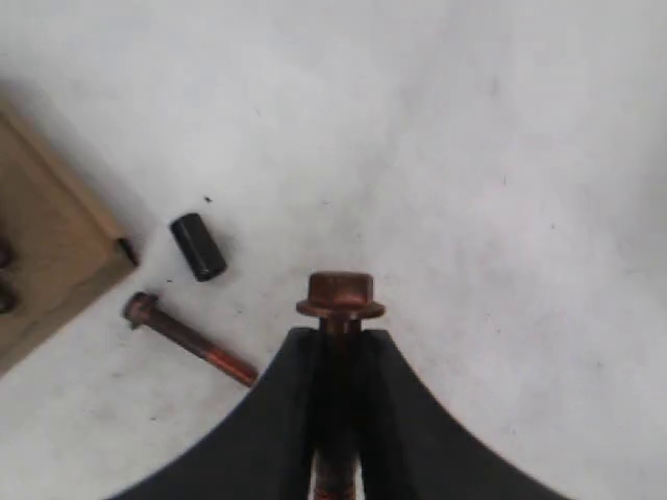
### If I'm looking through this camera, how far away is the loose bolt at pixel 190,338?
Close to 0.257 m.

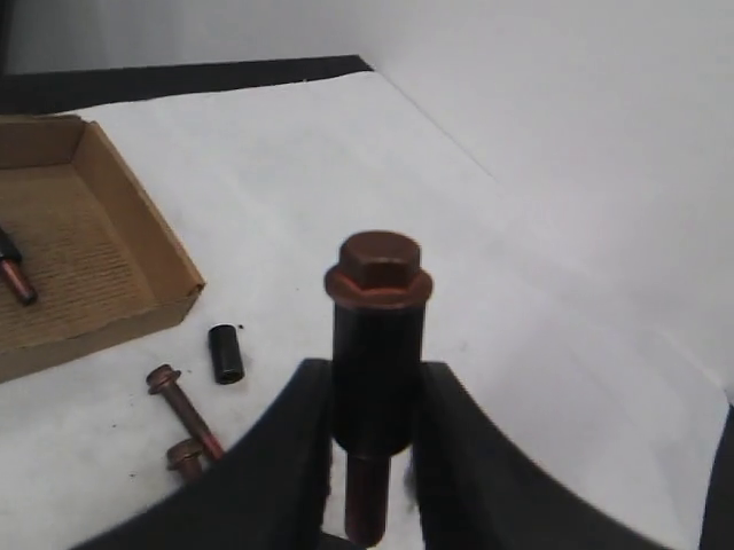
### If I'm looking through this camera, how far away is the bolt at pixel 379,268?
Close to 0.105 m.

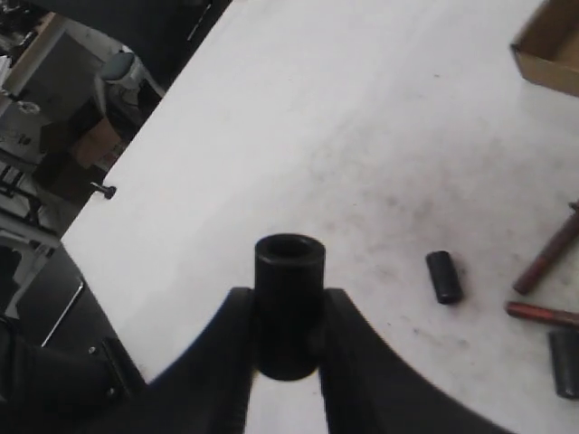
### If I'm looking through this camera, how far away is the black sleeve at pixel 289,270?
Close to 0.101 m.

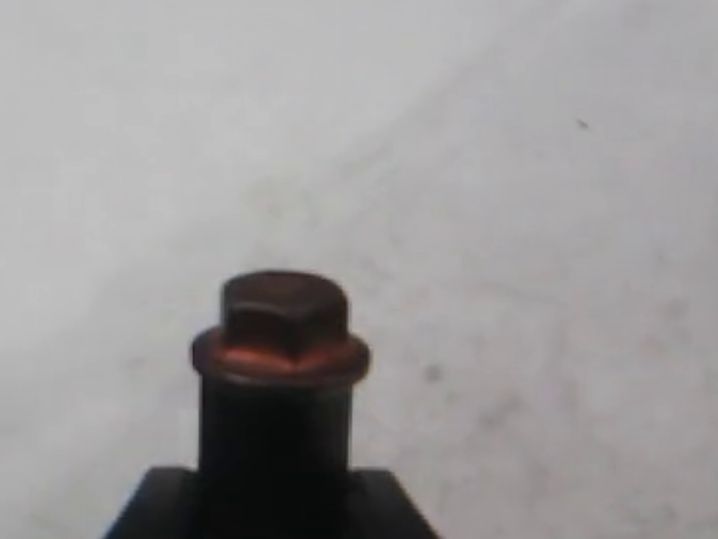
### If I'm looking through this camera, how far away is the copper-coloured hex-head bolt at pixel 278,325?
Close to 0.106 m.

